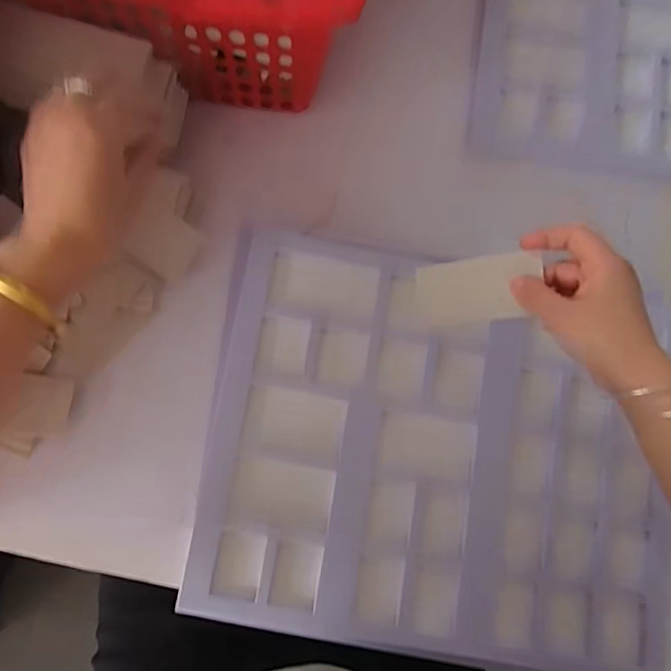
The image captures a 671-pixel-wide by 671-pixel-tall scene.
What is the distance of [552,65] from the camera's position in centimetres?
62.5

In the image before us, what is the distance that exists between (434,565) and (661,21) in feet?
2.049

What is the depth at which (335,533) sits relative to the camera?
45.2 cm

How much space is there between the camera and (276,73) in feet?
1.684

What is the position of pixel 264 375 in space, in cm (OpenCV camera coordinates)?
(-6.6, 3.9, 48.3)

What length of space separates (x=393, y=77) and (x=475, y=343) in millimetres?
307

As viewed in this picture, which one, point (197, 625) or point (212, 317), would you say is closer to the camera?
point (197, 625)

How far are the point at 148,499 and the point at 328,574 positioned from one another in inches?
7.52

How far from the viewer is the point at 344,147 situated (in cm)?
59.9

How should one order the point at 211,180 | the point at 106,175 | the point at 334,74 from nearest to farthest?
the point at 106,175 < the point at 211,180 < the point at 334,74

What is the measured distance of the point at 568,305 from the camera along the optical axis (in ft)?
1.338

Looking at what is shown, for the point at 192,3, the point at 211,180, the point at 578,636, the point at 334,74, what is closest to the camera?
the point at 192,3

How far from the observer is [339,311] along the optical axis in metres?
0.509

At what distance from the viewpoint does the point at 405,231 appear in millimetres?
570

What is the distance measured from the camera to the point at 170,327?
0.521 m

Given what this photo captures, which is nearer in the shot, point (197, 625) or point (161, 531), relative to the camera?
point (197, 625)

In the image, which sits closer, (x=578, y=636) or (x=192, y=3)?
(x=192, y=3)

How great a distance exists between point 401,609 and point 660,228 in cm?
47.5

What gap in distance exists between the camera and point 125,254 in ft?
1.639

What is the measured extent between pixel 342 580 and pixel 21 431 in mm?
313

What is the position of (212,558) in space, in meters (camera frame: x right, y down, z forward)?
(-0.106, 0.191, 0.432)

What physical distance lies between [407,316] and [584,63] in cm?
35.3

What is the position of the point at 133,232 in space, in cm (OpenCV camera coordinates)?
(-18.8, -9.2, 49.9)
